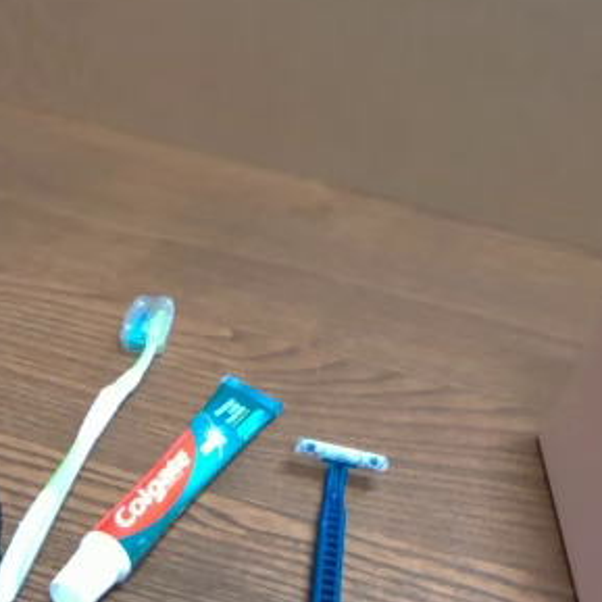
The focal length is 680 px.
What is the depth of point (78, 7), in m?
0.58
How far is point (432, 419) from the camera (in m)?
0.38
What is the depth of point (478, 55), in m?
0.54
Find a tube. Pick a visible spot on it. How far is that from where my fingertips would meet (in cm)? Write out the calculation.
Where the fingertips would meet: at (310, 518), depth: about 9.5 cm
Tube: at (240, 411), depth: about 33.7 cm
Forward = object depth - fingertip depth = 33.7 - 9.5 = 24.2 cm
Right of the fingertips: about -3.7 cm
Down from the fingertips: about 3.2 cm
Total distance = sqrt(forward^2 + right^2 + down^2) = sqrt(24.2^2 + (-3.7)^2 + 3.2^2) = 24.7 cm
